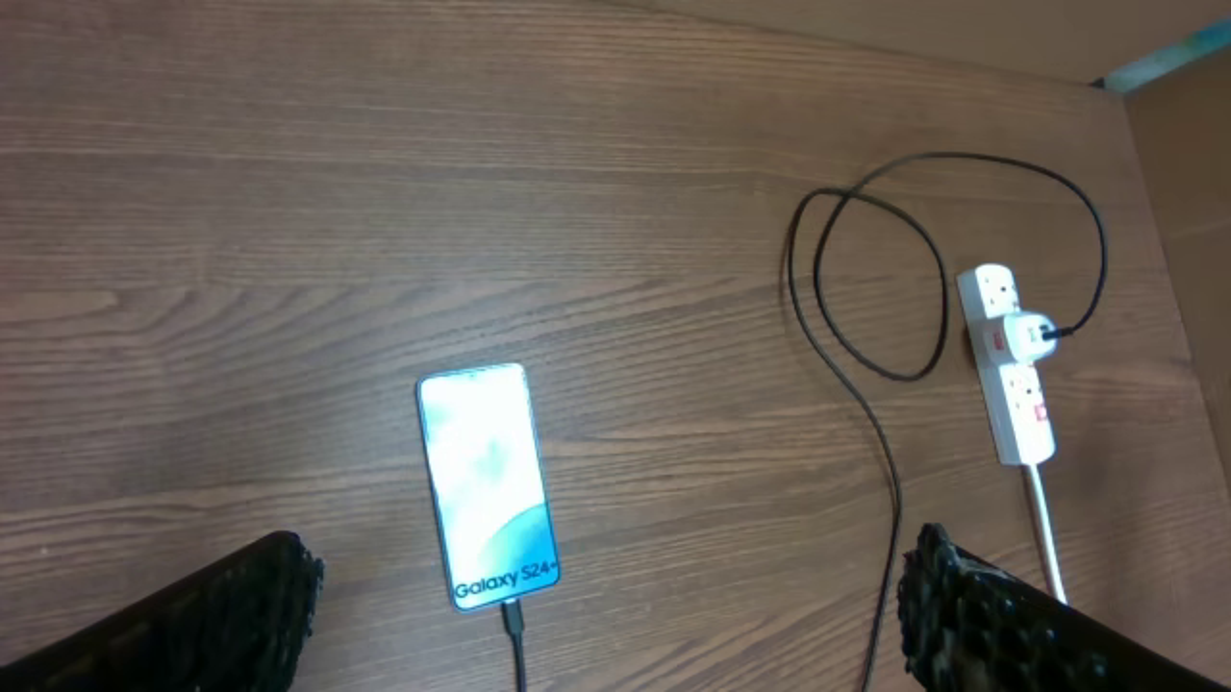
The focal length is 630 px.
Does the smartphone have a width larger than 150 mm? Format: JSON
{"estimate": false}
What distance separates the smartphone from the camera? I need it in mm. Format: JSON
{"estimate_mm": 431}
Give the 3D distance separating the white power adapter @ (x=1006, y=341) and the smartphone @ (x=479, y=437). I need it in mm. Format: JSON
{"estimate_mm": 510}
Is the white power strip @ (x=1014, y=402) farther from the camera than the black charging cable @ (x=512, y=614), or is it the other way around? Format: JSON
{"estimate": "white power strip"}
